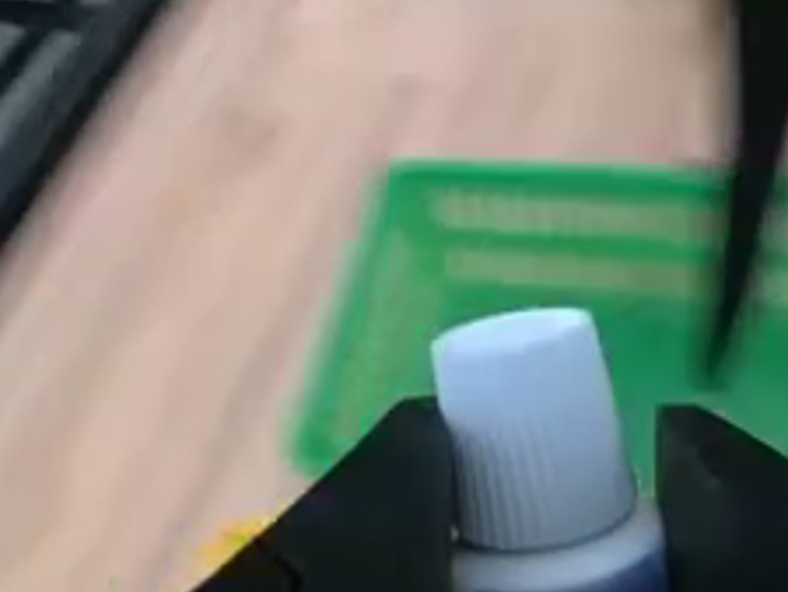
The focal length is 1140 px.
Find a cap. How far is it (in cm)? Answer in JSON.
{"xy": [527, 397], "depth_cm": 9.8}
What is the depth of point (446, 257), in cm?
38.0
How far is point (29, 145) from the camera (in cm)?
46.7
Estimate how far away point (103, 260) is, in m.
0.438
